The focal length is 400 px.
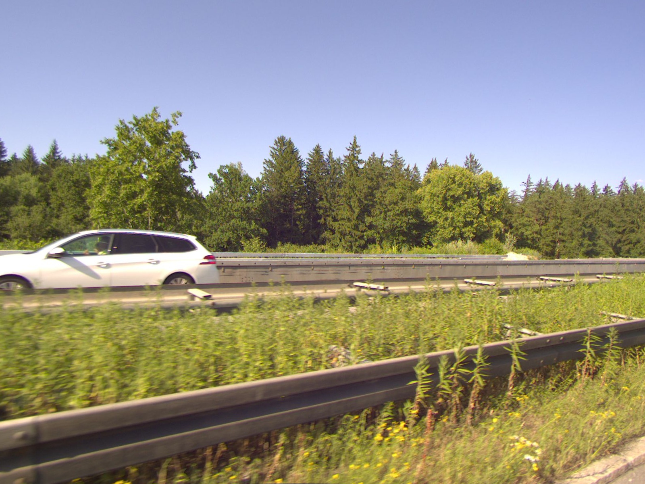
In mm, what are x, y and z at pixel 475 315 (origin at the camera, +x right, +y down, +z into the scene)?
(1342, 619, 3561)

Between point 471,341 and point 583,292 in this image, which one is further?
point 583,292

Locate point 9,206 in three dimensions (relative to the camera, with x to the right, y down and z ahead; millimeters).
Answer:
(-51053, -5625, 61942)

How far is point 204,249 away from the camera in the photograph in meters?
8.31

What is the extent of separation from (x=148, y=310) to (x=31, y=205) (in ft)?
259

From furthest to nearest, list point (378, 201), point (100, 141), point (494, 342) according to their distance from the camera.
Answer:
point (378, 201) → point (100, 141) → point (494, 342)

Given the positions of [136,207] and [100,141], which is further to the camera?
[136,207]

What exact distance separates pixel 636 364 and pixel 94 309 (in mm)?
5106

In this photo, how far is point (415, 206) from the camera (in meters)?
71.4

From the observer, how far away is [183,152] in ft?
63.2

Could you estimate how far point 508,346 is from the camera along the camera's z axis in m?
3.09

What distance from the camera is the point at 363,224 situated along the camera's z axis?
7417 centimetres

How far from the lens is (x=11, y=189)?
232ft

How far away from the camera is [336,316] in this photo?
301 centimetres

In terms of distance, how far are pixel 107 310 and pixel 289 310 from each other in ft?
4.33

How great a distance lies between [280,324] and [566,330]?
2.69 meters

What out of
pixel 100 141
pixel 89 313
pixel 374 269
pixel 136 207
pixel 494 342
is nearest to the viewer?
pixel 89 313

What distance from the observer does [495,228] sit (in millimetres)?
70384

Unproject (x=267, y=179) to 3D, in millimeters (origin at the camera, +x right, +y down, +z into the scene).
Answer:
(-11008, -11999, 78405)

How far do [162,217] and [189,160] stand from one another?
392cm

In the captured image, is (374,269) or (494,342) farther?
(374,269)

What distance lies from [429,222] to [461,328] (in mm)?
76850

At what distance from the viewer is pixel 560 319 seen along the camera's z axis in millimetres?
4043
